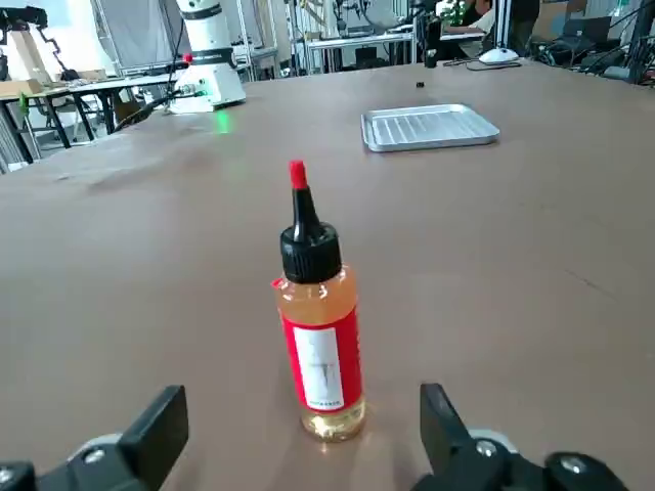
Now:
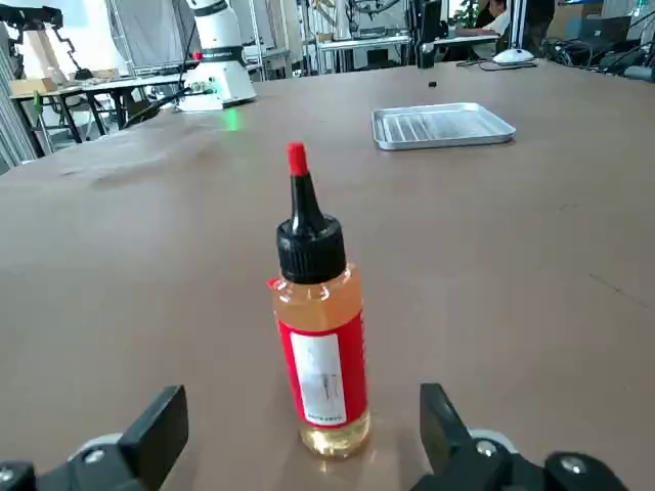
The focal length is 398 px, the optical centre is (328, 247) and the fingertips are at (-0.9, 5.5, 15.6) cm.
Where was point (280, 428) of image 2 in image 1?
[282, 415]
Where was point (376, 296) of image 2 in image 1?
[368, 293]
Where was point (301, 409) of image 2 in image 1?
[303, 397]
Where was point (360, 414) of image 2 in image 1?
[356, 399]
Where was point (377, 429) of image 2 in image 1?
[372, 413]
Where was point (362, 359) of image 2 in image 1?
[357, 349]
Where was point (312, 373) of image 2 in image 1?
[313, 363]
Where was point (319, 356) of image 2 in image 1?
[319, 348]
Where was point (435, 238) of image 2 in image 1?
[423, 237]
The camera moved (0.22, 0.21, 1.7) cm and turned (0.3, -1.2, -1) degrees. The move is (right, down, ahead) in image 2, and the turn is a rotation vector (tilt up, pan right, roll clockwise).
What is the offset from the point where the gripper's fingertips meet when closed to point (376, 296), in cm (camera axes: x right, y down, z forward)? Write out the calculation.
In image 1: (368, 293)
Lens distortion: small
With the camera's turn undone = (368, 293) rotated by (-0.3, 1.2, 1) degrees = (376, 296)
Disparity in x = 376 - 376 = 0 px, too small to triangulate
Estimated depth ~ 26.6 cm
Right of the camera = (x - centre x) * depth / focal length = (376 - 328) * 26.6 / 398 = 3.2 cm
Down from the camera = (y - centre y) * depth / focal length = (296 - 247) * 26.6 / 398 = 3.3 cm
From the fingertips = (right, down, depth) - fingertips = (3.2, 3.3, 26.6) - (-0.9, 5.5, 15.6) = (4.1, -2.2, 11.0) cm
Would the fingertips close on that exact spot? no
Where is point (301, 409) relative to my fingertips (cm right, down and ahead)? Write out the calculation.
In image 1: (303, 397)
Lens distortion: small, but the shift is too small to rely on once the turn is undone
Estimated depth ~ 15.9 cm
Right of the camera = (x - centre x) * depth / focal length = (301 - 328) * 15.9 / 398 = -1.1 cm
Down from the camera = (y - centre y) * depth / focal length = (409 - 247) * 15.9 / 398 = 6.5 cm
From the fingertips = (right, down, depth) - fingertips = (-1.1, 6.5, 15.9) - (-0.9, 5.5, 15.6) = (-0.2, 1.0, 0.3) cm
Would the fingertips close on that exact spot? maybe
